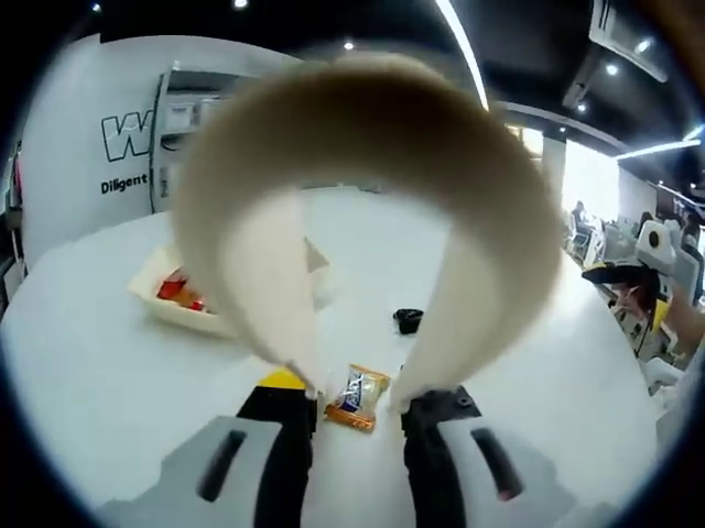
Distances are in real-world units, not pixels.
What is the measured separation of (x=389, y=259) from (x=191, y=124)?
6.490ft

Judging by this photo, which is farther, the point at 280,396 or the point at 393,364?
the point at 393,364

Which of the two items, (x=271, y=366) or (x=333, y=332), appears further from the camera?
(x=333, y=332)

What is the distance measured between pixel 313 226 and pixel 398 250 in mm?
189

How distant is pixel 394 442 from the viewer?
0.09m

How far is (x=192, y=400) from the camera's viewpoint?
0.10 metres

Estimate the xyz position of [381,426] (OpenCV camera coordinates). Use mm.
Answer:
(13, 88, 104)

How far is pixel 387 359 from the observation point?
15.3 centimetres

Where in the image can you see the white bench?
(98, 373)

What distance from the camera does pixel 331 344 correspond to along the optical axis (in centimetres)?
16.3

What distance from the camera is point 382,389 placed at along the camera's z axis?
0.401 ft

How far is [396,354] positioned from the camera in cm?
15.8

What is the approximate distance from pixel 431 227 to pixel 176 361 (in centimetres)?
53.8

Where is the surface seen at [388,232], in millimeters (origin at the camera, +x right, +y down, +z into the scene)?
(60, -63, 450)

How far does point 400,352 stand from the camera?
0.525 feet

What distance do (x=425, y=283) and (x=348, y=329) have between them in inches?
4.89

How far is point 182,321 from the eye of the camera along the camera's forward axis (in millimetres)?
133

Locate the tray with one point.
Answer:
(176, 299)

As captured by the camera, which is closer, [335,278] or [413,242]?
[335,278]

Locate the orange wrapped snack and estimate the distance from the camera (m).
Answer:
[356,397], 0.114 m
